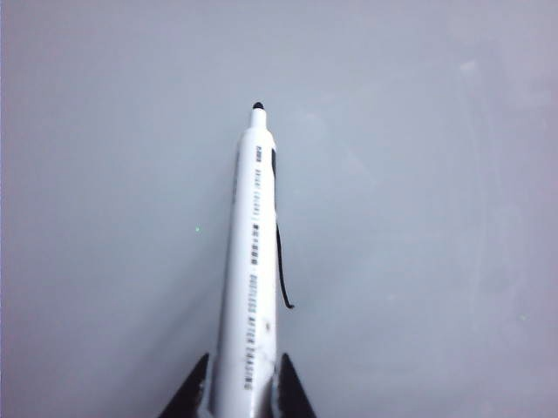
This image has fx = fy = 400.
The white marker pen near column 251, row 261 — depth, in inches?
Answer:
4.1 in
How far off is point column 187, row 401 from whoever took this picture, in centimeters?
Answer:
8.0 cm
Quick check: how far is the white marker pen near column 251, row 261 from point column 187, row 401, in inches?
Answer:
1.4 in
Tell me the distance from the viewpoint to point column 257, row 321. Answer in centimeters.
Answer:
9.5 cm
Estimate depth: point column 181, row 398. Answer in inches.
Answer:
3.2 in
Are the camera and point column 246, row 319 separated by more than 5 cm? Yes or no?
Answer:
yes
